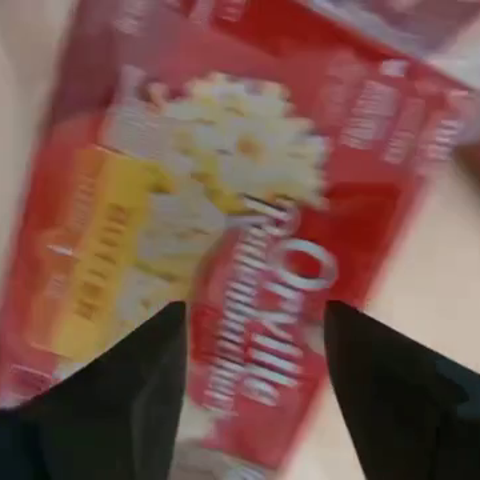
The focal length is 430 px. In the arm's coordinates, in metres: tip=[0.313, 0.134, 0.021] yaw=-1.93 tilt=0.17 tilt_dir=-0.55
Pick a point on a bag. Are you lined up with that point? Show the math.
Bag: at (250, 200)
Spot straight below the gripper: (251, 282)
Offset right in the image ≈ -0.003 m
Offset up in the image ≈ 0.029 m
Image right, in the arm's axes = (cos(yaw), sin(yaw)) = (cos(-1.93), sin(-1.93)) = (-0.352, -0.936)
Image up, in the arm's axes = (-sin(yaw), cos(yaw)) = (0.936, -0.352)
Move = offset right × image right + offset up × image up = -0.003 × (-0.352, -0.936) + 0.029 × (0.936, -0.352) = (0.028, -0.007) m
New position = tip + move = (0.313, 0.134) + (0.028, -0.007) = (0.341, 0.127) m
Distance to move = √(0.028² + (-0.007)²) = 0.029 m
Lined up (within 0.02 m)? 0.029 ≥ 0.02, so no
